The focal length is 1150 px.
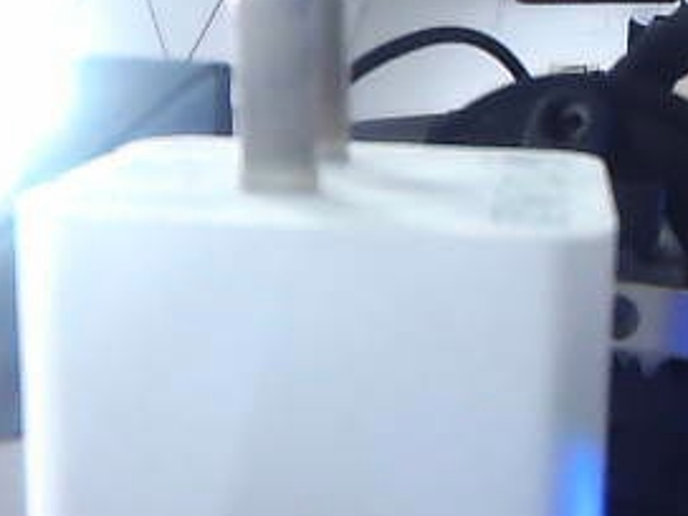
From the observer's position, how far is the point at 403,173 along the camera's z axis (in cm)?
9.5

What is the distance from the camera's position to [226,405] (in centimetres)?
8.2

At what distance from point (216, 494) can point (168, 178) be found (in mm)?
23

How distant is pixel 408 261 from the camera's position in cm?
7.8

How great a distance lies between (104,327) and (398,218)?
0.072 ft

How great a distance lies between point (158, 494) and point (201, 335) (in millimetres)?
12

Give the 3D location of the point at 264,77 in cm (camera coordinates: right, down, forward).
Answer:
(-0.6, -1.4, 8.7)

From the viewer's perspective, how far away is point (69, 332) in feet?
0.272

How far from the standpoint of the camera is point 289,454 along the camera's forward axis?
82 millimetres

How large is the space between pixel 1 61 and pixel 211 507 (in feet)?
9.710

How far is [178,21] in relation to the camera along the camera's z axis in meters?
3.777

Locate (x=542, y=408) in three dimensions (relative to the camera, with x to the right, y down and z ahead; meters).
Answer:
(0.014, 0.010, 0.079)

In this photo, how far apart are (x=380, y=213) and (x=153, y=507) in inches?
1.03

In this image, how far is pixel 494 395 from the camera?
3.13 inches

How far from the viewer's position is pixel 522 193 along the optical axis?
3.46 inches

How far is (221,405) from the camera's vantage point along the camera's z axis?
82mm

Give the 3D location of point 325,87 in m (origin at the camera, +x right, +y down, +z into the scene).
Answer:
(-0.001, -0.013, 0.088)
